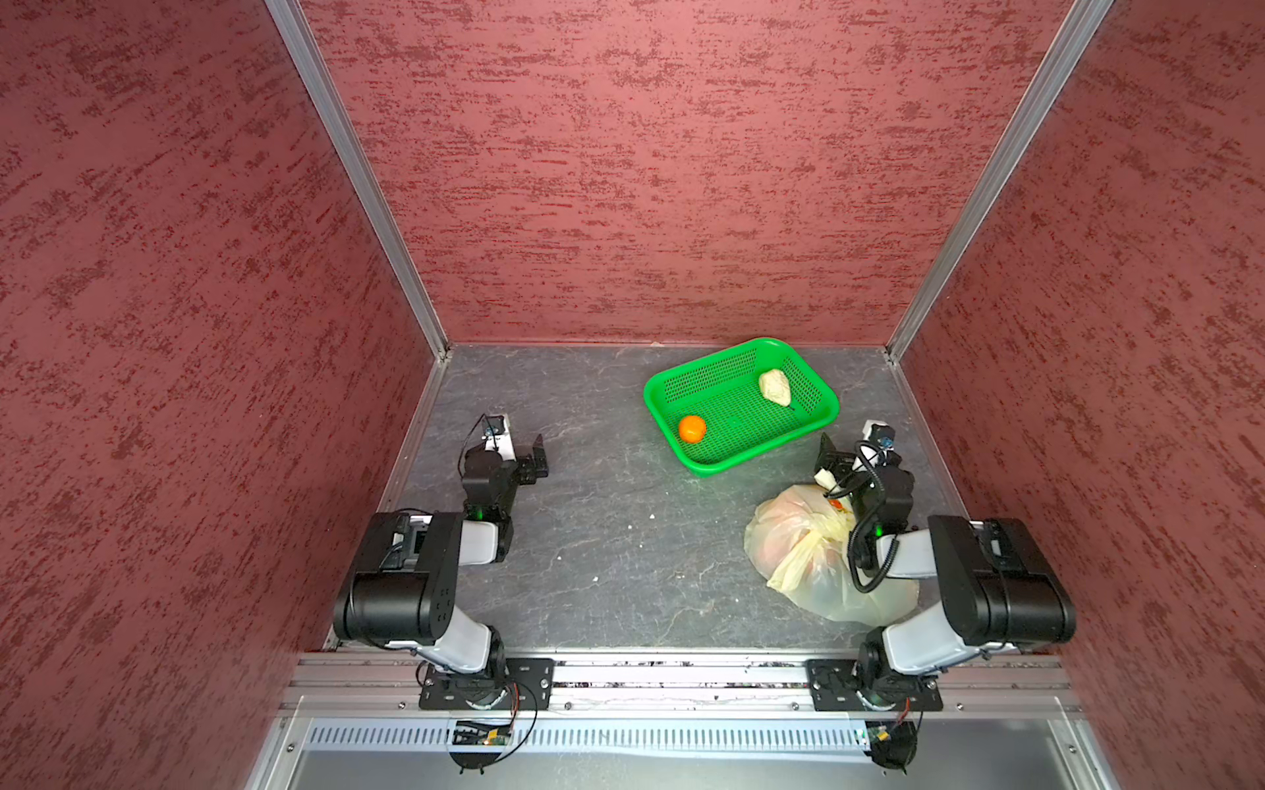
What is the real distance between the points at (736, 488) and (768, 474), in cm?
8.0
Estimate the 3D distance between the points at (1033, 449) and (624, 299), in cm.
86.0
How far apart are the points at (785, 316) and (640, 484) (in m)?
0.570
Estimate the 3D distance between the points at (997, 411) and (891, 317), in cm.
37.8
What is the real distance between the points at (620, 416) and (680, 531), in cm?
30.7
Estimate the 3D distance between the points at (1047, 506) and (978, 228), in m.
0.561
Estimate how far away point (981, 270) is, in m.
0.977
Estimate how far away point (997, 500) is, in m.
0.926
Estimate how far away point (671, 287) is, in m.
1.123
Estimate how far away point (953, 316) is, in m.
1.063
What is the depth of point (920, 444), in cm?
107.4
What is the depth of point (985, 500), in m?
0.953
